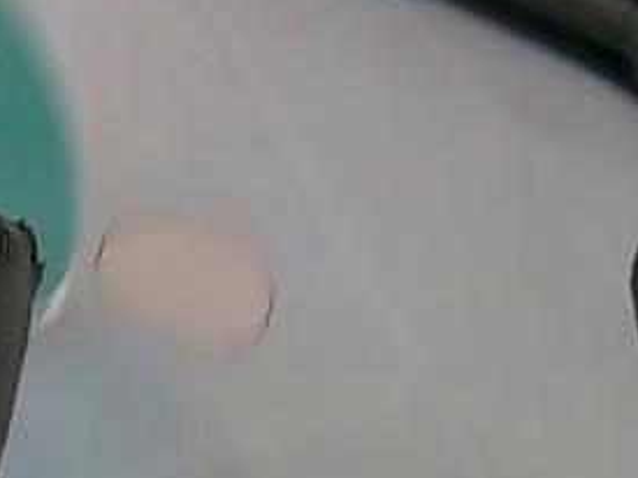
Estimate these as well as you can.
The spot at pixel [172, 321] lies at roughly 9 in from the camera.
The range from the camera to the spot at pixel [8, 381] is 4 in.
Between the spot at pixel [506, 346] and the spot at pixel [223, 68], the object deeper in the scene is the spot at pixel [223, 68].
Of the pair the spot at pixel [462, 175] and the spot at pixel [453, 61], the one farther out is the spot at pixel [453, 61].
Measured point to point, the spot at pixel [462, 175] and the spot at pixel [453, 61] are 4 in apart.
